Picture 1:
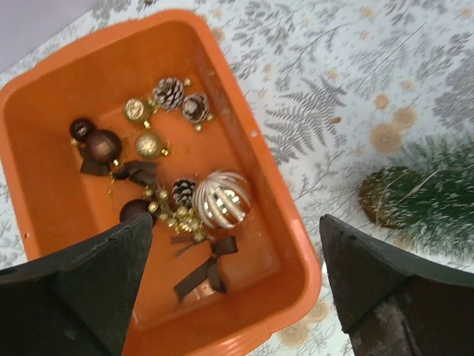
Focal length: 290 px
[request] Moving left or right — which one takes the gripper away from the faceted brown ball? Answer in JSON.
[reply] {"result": "right"}
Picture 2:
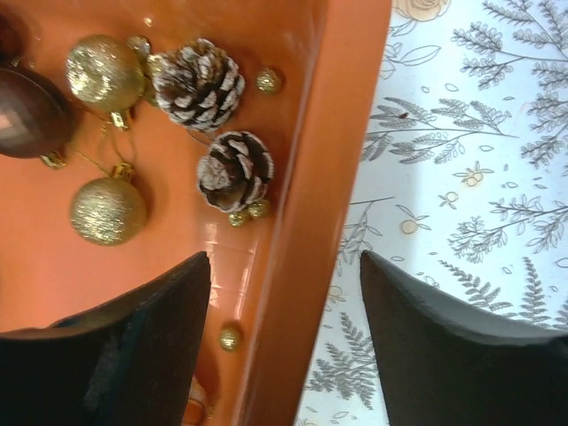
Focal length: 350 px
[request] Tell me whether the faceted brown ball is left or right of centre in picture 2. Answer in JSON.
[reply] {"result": "left"}
